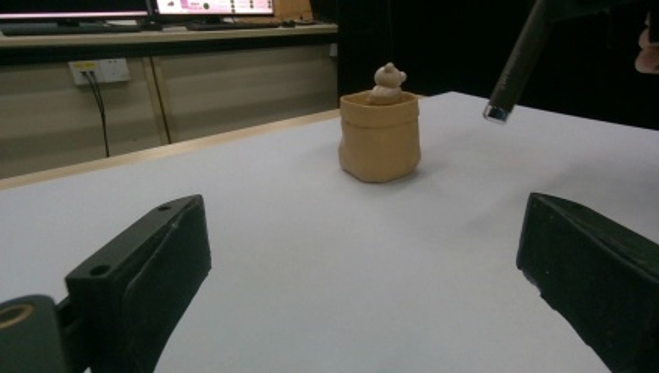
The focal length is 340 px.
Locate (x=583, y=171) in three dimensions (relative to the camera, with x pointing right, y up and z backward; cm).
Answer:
(27.3, 1.7, -36.0)

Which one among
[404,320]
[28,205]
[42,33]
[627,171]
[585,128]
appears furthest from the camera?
[42,33]

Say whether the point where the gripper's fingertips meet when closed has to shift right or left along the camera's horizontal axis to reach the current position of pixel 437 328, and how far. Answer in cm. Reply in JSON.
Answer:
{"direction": "right", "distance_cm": 5.0}

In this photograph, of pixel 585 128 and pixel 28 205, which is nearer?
pixel 28 205

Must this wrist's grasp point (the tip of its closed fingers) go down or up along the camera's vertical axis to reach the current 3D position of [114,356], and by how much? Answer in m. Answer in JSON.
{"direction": "down", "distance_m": 0.022}

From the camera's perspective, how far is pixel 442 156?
1.306ft

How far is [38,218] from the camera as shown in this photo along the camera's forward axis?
0.28 meters

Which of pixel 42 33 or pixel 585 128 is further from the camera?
pixel 42 33

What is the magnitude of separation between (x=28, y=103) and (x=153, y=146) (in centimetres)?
41.2

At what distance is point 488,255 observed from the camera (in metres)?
0.24

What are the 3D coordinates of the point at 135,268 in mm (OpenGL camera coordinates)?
(-36, -15, -62)

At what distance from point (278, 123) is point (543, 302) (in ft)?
1.54

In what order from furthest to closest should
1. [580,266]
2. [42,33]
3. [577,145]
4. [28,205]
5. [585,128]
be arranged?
[42,33]
[585,128]
[577,145]
[28,205]
[580,266]

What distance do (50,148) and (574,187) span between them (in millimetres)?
1527

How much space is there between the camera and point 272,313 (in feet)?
0.64

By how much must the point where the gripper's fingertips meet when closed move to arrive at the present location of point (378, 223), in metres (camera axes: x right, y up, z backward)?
(0.030, -0.022, -0.162)

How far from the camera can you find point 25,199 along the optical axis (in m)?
0.31

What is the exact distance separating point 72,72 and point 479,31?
1.36m

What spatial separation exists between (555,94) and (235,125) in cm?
127.4

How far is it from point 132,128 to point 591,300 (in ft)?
5.10

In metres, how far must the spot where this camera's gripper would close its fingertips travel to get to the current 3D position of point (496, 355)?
0.12

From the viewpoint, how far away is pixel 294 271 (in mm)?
226

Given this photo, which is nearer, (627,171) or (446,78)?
(627,171)

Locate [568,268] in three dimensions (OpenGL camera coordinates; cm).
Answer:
(5.4, -1.8, -7.6)

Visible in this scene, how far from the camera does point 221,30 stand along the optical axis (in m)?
1.33

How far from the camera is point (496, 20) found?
3.266 ft

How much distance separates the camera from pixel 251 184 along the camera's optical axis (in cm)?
33.6
